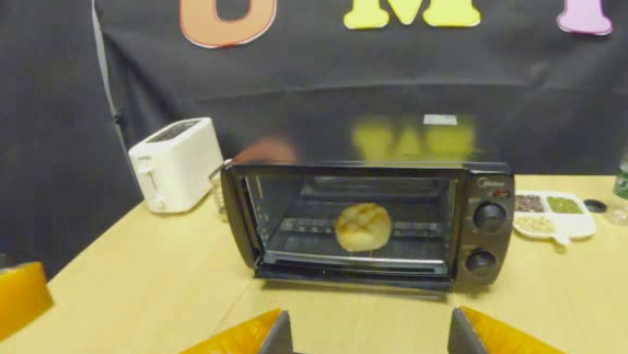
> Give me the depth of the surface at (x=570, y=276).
0.366 meters
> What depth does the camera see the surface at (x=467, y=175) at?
0.332 meters
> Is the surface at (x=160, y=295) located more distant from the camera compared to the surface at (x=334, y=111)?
No
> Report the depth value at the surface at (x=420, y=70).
0.809 meters
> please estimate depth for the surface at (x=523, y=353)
0.088 meters
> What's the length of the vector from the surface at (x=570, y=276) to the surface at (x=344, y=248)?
0.324 meters
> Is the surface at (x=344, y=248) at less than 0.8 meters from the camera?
Yes
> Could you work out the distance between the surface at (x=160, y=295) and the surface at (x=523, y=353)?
0.500 meters
